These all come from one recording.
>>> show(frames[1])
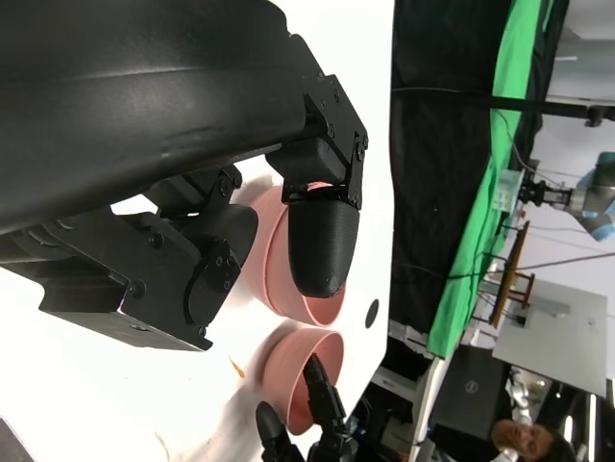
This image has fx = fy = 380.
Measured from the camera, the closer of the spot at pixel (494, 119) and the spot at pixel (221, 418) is the spot at pixel (221, 418).
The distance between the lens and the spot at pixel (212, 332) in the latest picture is 33.7 cm.
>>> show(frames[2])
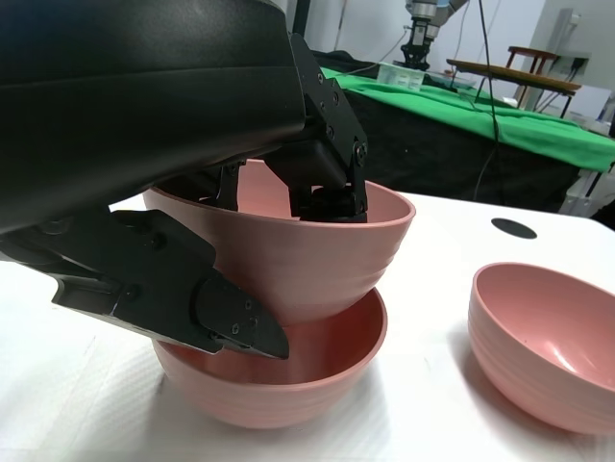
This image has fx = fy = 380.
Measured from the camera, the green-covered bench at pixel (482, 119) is 83.3 cm away.
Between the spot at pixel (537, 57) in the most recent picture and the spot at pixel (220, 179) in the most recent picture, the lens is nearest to the spot at pixel (220, 179) in the most recent picture.
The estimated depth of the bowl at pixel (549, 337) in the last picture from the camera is 27.2 cm.
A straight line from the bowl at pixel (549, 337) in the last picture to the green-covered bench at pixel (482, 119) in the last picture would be 67.7 cm long.
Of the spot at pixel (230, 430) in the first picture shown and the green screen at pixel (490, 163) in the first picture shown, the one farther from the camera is the green screen at pixel (490, 163) in the first picture shown.
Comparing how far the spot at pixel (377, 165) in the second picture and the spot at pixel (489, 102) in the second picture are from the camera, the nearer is the spot at pixel (377, 165) in the second picture.
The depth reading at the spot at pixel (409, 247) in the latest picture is 40.3 cm.
